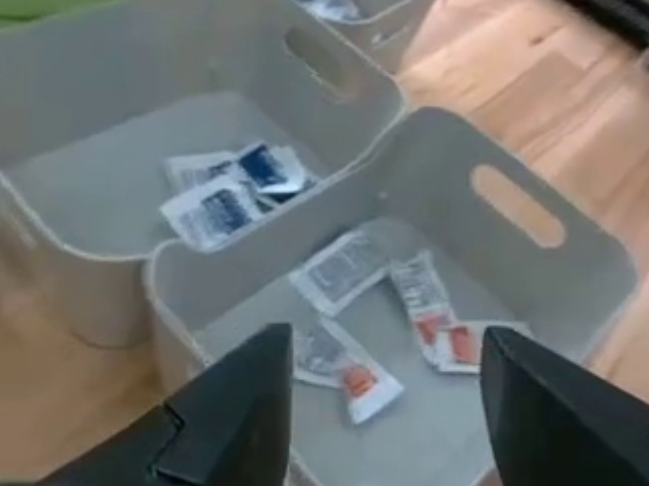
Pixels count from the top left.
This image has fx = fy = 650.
The camera depth at the spot at pixel (x=328, y=75) is 37.0 centimetres.
Seen from the camera, the spot at pixel (x=67, y=83) lies at a depth of 33.7 centimetres.
In this photo, of the spot at pixel (x=587, y=101) and the spot at pixel (x=613, y=432), the more distant one is the spot at pixel (x=587, y=101).
The spot at pixel (x=288, y=61) appears at a camera distance of 38.7 centimetres.
Measured from the camera, the spot at pixel (x=615, y=11) is 61.7 centimetres away.
As far as I can tell, the spot at pixel (x=577, y=428) is 7.1 centimetres from the camera.
In the real scene, the spot at pixel (x=587, y=101) and the spot at pixel (x=577, y=428) are separated by 51.5 centimetres, point to point.
